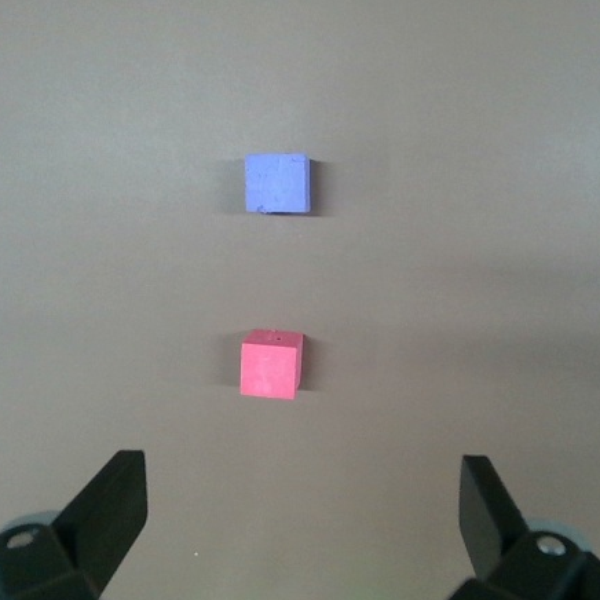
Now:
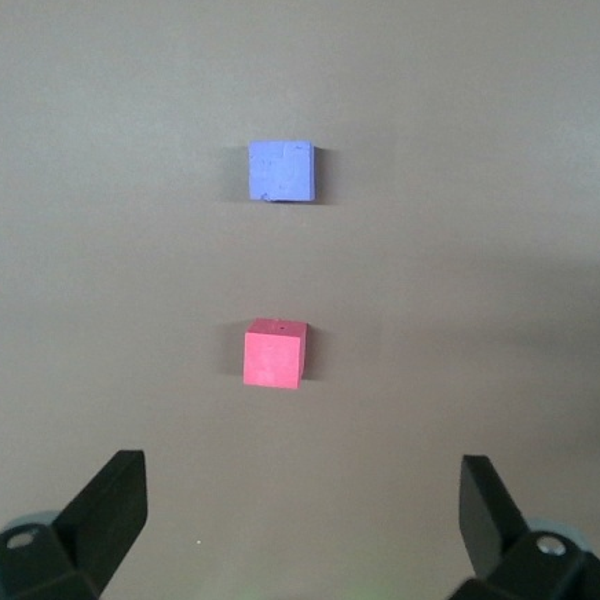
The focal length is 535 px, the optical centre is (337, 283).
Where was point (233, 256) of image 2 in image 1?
[230, 268]
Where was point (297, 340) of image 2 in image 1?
[294, 351]
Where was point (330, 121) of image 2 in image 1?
[326, 134]
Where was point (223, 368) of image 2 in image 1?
[220, 378]
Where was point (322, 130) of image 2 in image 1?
[318, 142]
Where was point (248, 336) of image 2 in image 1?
[244, 347]
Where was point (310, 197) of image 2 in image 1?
[305, 209]
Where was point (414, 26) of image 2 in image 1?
[408, 41]
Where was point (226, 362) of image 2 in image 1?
[223, 373]
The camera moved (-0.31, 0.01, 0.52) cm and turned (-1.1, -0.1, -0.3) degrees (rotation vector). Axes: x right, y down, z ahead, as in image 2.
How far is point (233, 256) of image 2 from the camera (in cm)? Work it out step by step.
In image 1: (230, 268)
Lens distortion: small
Corrected for the turn = (230, 268) rotated by (1.1, 0.1, 0.3) degrees = (231, 257)
Disparity in x = 231 - 233 = -2 px, too small to triangulate
Depth by eye ≈ 61.5 cm
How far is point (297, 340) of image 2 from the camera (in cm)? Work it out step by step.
In image 1: (294, 351)
Lens distortion: small
Corrected for the turn = (294, 351) rotated by (1.1, 0.1, 0.3) degrees = (295, 340)
Disparity in x = 295 - 297 = -2 px, too small to triangulate
Depth by eye ≈ 57.0 cm
